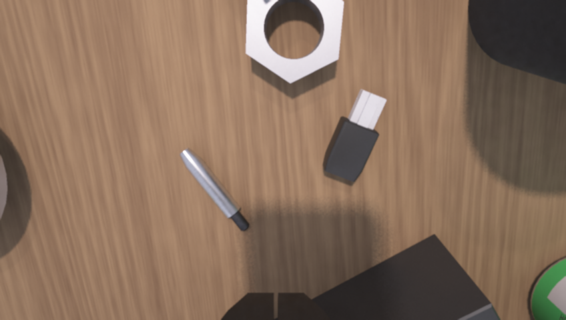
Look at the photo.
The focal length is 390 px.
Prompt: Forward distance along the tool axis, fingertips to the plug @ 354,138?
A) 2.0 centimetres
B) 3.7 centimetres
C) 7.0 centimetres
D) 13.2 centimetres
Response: C) 7.0 centimetres

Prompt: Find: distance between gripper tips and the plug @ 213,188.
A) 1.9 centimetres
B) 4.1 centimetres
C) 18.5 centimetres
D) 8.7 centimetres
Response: D) 8.7 centimetres

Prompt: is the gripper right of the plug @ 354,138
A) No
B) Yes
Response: A) No

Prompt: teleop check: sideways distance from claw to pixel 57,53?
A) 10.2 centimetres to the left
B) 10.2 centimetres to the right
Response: A) 10.2 centimetres to the left

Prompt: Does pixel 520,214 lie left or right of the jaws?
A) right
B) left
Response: A) right

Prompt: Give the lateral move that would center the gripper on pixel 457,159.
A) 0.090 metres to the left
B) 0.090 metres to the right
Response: B) 0.090 metres to the right

